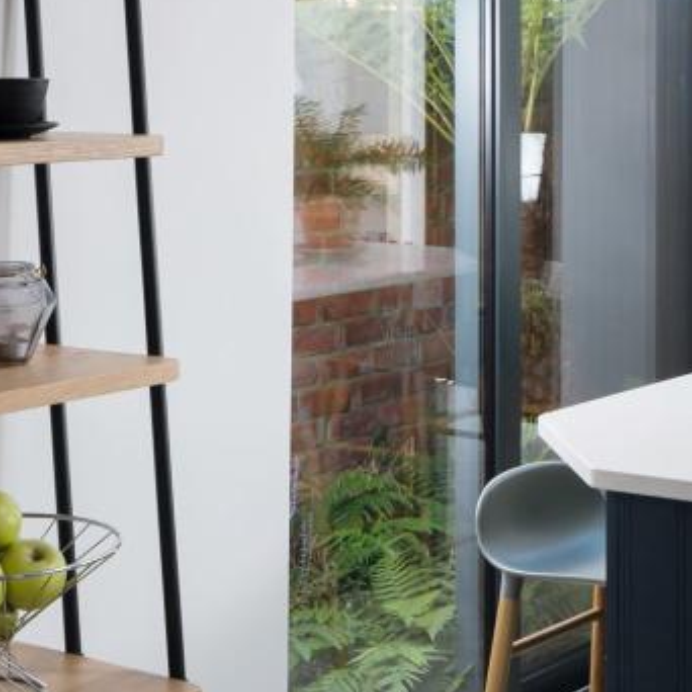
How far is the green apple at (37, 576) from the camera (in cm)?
189.6
